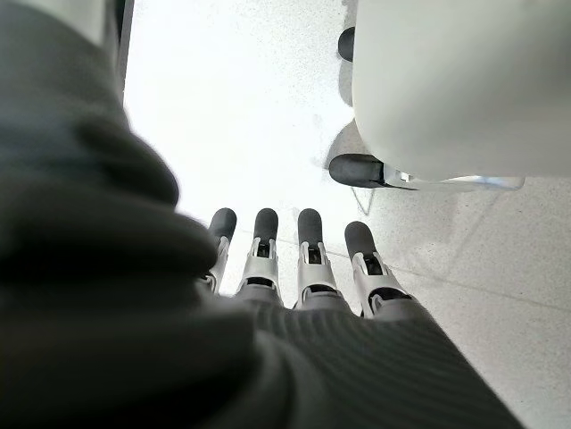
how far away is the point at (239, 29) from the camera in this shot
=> Estimated at 0.586 m.
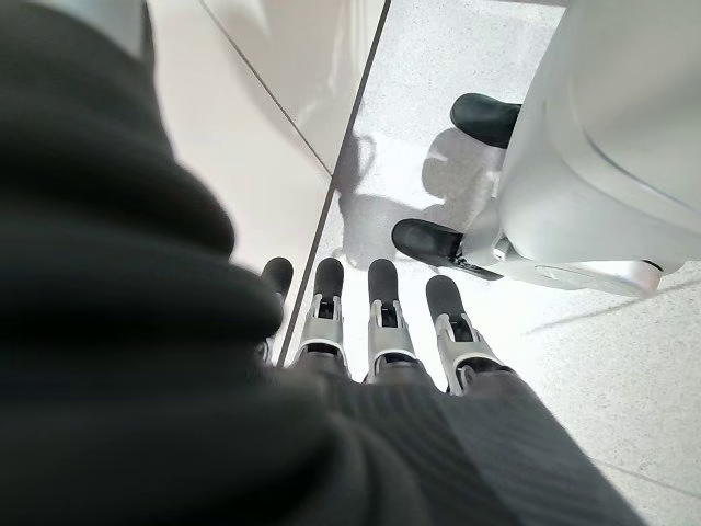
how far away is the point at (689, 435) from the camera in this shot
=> Estimated at 0.432 m.
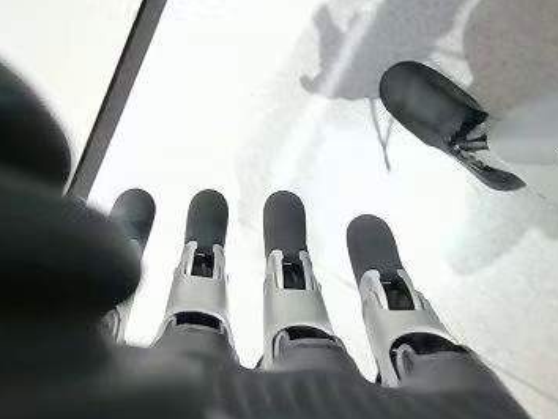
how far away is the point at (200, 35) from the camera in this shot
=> Estimated at 0.578 m.
